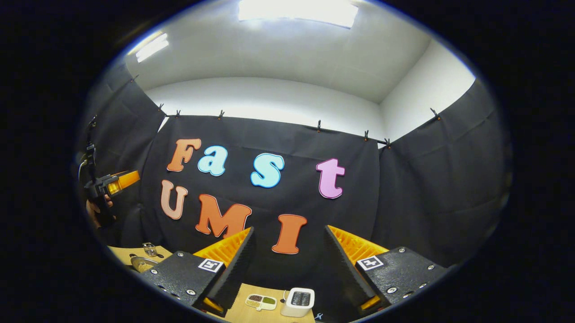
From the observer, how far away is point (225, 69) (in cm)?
127.2

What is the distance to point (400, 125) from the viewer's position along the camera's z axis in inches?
38.35

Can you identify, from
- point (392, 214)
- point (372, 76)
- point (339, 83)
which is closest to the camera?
point (392, 214)

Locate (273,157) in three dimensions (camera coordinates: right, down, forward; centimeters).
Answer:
(-7.7, -4.2, 76.9)

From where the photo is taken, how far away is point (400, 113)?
0.96 meters

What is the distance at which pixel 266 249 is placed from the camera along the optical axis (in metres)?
0.65

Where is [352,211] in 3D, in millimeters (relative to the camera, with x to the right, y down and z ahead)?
(352, 290, 689)

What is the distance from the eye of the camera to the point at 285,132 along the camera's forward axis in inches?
32.58

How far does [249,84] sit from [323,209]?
1.63m

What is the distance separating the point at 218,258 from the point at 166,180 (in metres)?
1.07

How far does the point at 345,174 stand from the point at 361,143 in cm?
26.3

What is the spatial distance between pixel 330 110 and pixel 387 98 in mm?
717

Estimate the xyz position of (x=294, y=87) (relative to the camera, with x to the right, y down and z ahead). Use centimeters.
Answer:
(7.0, -96.7, 138.6)

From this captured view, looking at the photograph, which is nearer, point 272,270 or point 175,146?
point 272,270

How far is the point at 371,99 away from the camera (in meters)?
1.33

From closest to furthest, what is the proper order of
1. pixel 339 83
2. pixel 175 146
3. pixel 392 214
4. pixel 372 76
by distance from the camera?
1. pixel 392 214
2. pixel 175 146
3. pixel 372 76
4. pixel 339 83

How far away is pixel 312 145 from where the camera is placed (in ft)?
2.62

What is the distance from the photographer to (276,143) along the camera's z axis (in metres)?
0.80

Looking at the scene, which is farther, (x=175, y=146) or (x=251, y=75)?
(x=251, y=75)

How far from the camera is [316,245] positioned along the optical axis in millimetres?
649

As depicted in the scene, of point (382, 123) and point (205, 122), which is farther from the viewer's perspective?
point (382, 123)

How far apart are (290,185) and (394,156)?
2.139ft

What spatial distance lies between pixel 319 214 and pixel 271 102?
4.071ft
